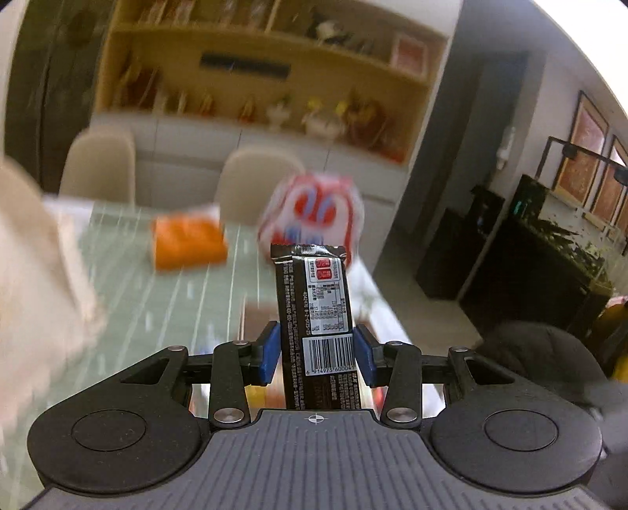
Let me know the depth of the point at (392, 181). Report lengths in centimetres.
around 142.6 cm

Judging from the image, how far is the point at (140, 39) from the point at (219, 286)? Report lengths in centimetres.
around 158.9 cm

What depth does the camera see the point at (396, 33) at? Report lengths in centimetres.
around 114.9 cm

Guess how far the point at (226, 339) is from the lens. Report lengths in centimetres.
around 41.3 cm

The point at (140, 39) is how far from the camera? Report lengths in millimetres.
around 1053 mm

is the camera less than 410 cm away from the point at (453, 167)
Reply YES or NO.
YES

